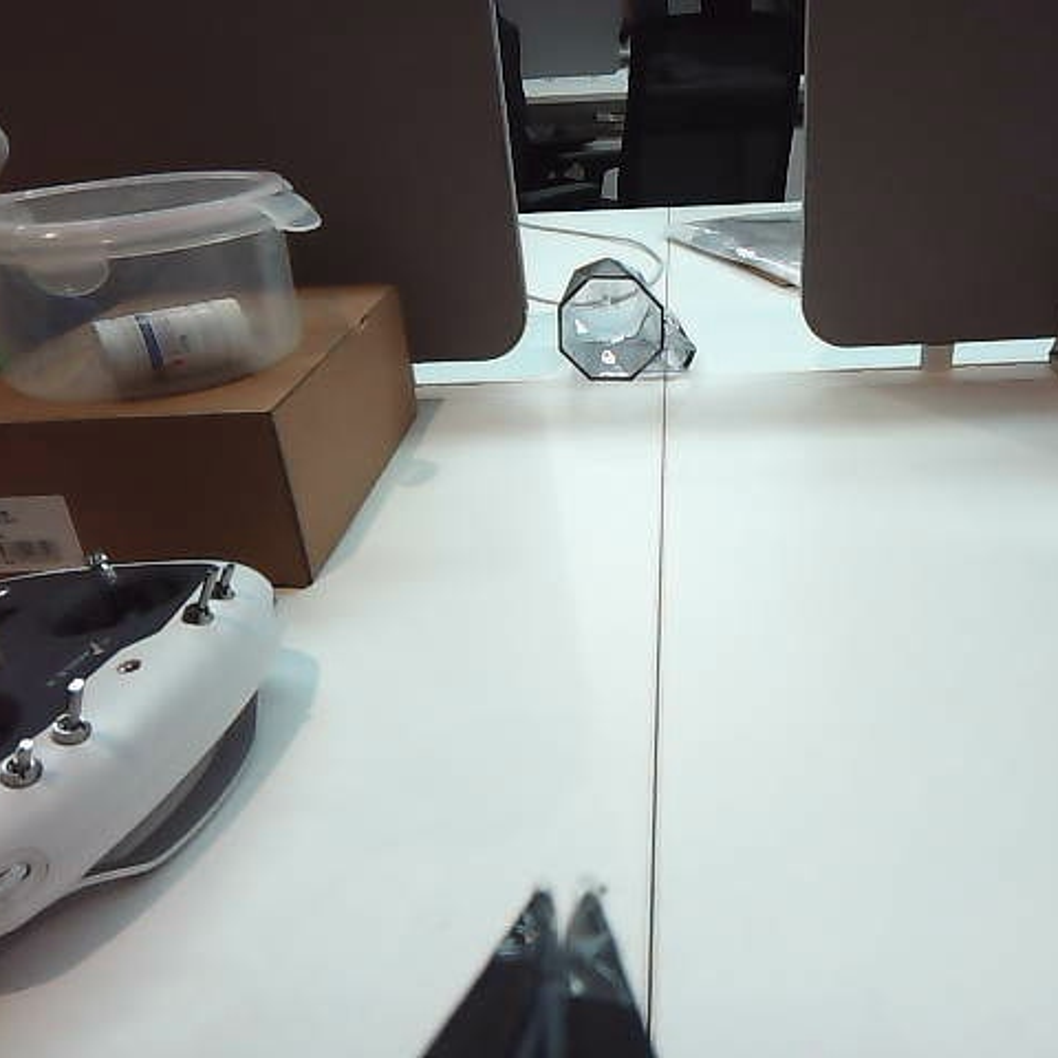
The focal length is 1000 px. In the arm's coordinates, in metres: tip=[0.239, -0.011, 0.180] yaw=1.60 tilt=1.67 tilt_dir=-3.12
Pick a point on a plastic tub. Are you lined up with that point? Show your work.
Plastic tub: at (144, 285)
Going straight down, the gripper lands: below the image
Offset right in the image ≈ -0.226 m
Offset up in the image ≈ 0.385 m
Image right, in the arm's axes = (cos(yaw), sin(yaw)) = (cos(1.60), sin(1.60)) = (-0.029, 1.000)
Image up, in the arm's axes = (-sin(yaw), cos(yaw)) = (-1.000, -0.029)
Move = offset right × image right + offset up × image up = -0.226 × (-0.029, 1.000) + 0.385 × (-1.000, -0.029) = (-0.378, -0.237) m
Goal = tip + move = (0.239, -0.011) + (-0.378, -0.237) = (-0.139, -0.248) m
Length of the move = √((-0.378)² + (-0.237)²) = 0.446 m
Lined up (within 0.02 m)? 0.446 ≥ 0.02, so no
